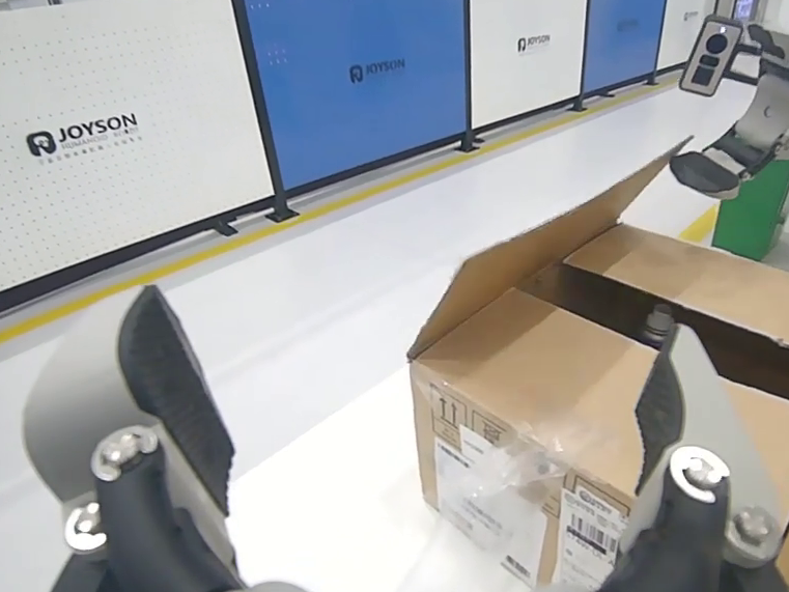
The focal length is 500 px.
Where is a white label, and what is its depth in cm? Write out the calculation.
Pixel: (474, 494)
Opposite edges: (434, 451), (541, 543)
Size in pixels = √((541 − 434)² + (543 − 451)²) = 141 px
Physical size ≈ 9.9 cm
Depth = focal length × physical size / size in pixels = 500 × 9.9 / 141 = 35.1 cm
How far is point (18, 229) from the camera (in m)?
1.869
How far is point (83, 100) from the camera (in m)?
1.862
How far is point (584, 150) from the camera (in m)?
3.212
